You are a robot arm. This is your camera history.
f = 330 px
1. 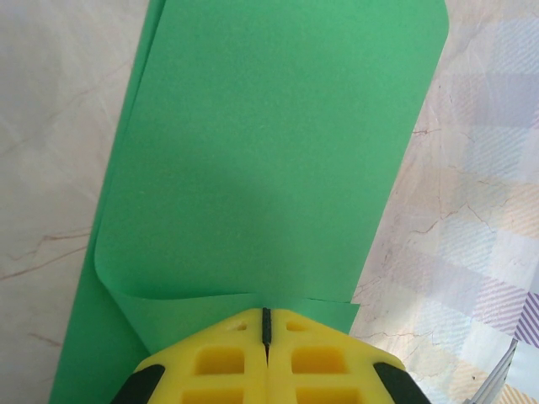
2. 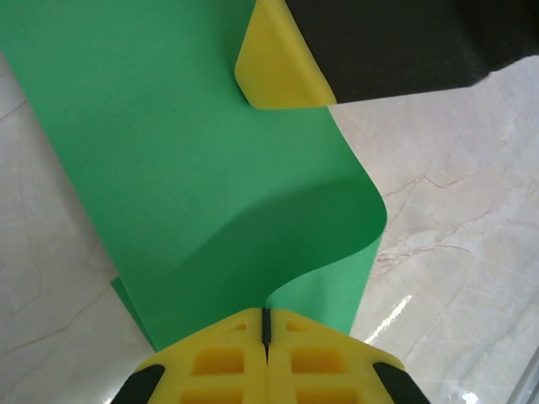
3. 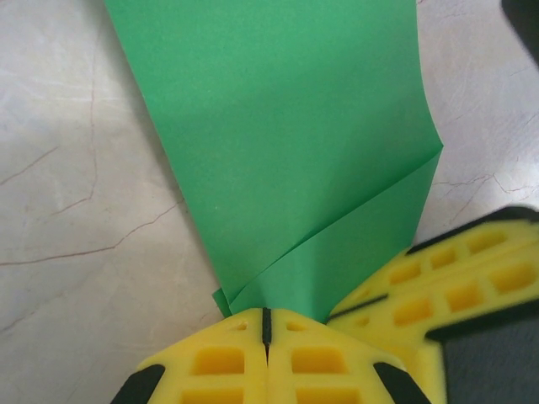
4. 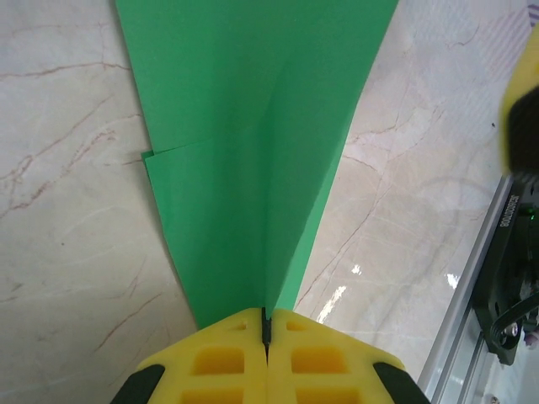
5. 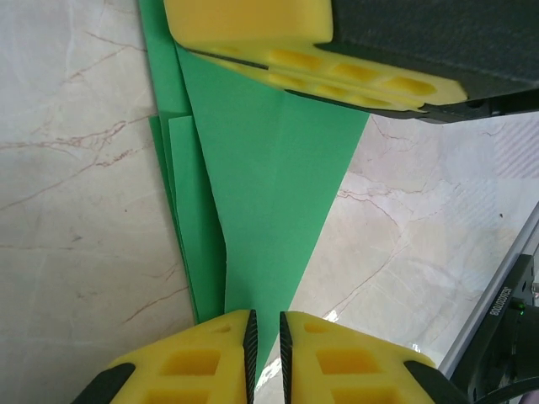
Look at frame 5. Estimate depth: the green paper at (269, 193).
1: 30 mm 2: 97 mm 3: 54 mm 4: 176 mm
2
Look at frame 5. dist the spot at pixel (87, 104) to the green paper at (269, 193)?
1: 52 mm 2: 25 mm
1
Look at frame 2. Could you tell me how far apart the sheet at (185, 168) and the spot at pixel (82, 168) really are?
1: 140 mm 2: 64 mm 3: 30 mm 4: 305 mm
3
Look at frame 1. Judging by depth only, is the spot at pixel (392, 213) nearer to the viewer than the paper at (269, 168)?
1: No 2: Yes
1
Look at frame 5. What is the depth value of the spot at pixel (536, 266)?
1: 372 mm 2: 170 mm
1
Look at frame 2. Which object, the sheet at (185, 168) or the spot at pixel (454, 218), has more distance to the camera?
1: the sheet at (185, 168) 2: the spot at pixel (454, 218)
2
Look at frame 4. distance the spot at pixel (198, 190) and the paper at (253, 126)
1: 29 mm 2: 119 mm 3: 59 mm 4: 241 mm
1
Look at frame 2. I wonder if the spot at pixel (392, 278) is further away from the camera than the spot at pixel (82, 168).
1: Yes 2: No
1
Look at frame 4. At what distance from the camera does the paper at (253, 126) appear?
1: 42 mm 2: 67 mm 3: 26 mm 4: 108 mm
4
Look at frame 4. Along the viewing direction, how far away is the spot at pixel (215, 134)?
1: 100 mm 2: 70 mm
1
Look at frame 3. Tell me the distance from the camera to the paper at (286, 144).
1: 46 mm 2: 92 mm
2
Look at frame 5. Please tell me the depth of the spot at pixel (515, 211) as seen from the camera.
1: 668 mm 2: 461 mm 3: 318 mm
3
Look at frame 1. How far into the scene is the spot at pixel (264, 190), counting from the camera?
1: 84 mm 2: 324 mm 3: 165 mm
1
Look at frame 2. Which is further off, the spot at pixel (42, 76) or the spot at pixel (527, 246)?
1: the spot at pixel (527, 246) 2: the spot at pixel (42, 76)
1
